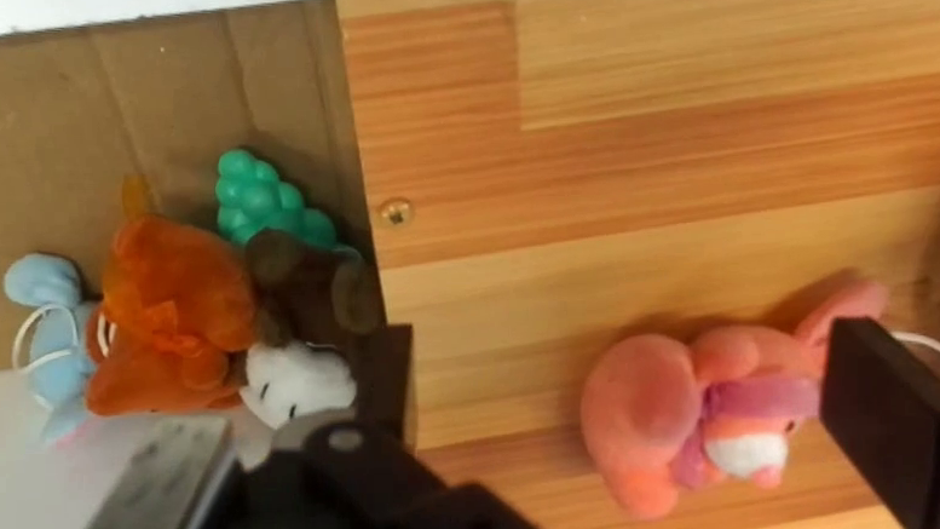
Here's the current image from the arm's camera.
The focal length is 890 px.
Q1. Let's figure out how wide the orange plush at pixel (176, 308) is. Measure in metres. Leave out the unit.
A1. 0.05

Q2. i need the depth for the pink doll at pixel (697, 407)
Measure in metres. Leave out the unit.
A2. 0.23

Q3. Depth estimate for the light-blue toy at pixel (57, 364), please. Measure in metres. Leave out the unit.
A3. 0.29

